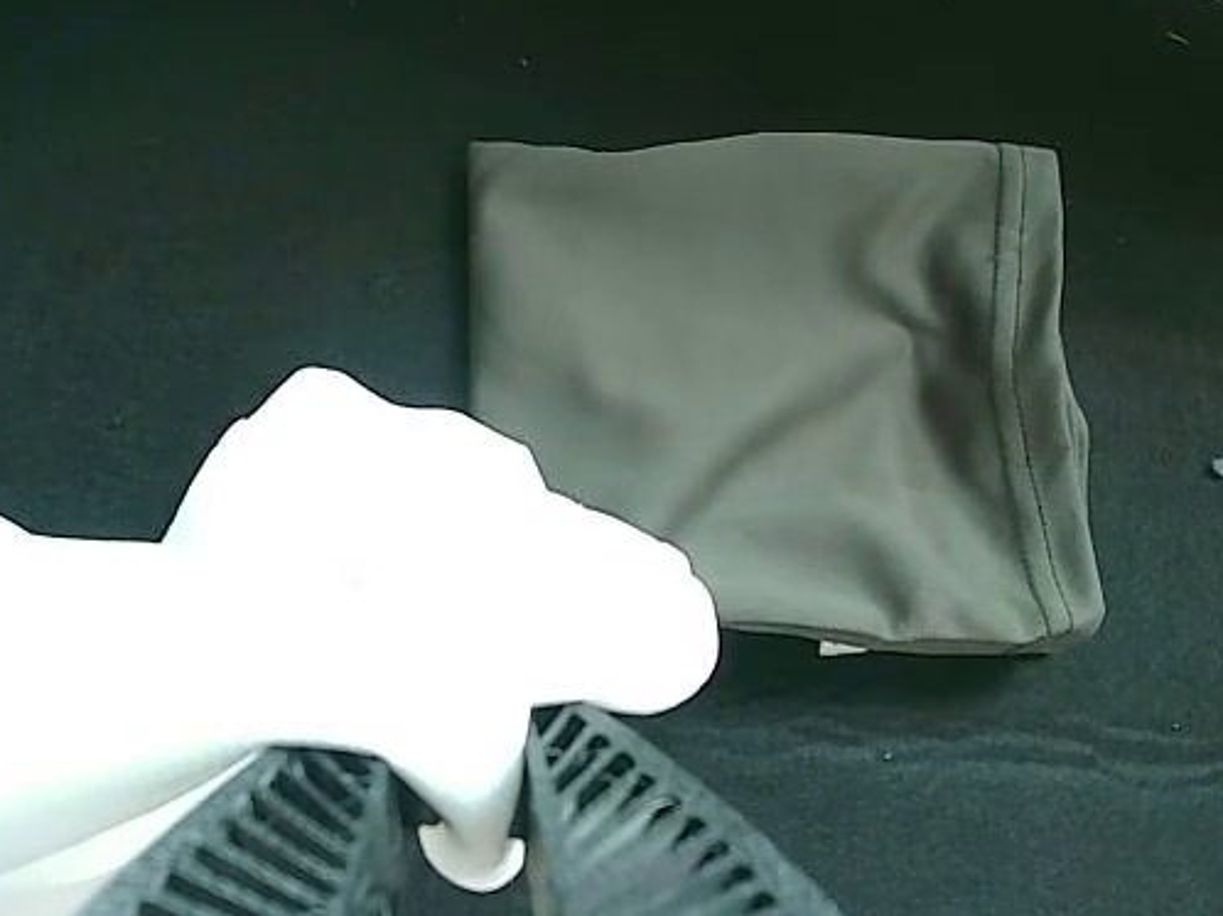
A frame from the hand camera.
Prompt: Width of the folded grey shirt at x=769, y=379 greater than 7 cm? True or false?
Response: True.

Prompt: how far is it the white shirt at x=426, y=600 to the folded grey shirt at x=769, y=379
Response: 21.0 cm.

